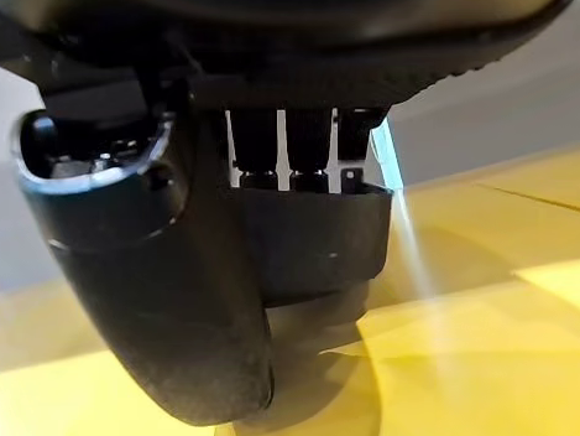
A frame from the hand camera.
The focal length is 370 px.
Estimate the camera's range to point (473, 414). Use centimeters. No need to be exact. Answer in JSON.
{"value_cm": 10}
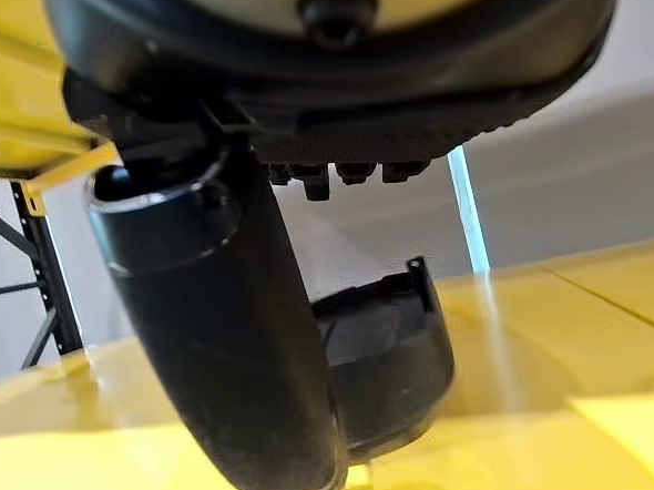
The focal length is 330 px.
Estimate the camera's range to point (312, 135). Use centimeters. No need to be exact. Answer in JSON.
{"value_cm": 6}
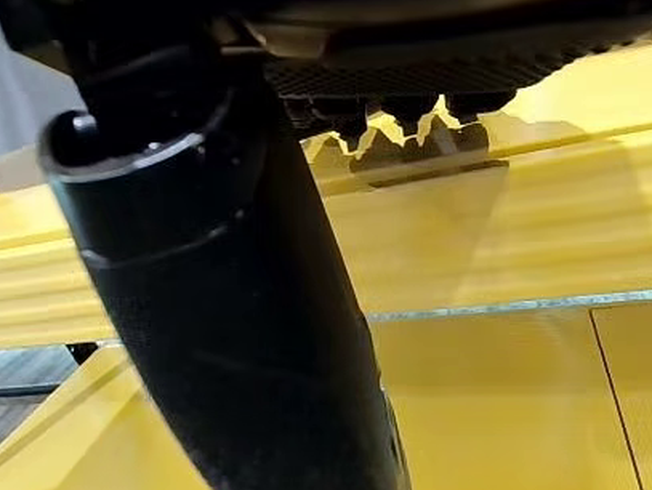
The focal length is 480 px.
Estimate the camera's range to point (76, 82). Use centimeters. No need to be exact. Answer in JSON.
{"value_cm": 6}
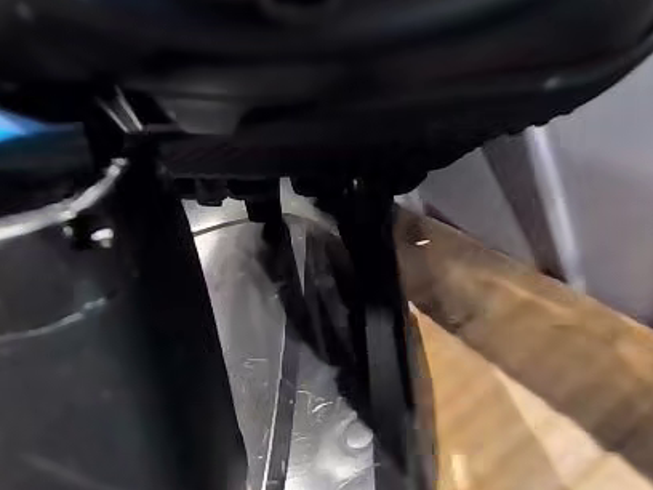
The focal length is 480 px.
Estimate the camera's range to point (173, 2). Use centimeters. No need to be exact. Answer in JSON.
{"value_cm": 5}
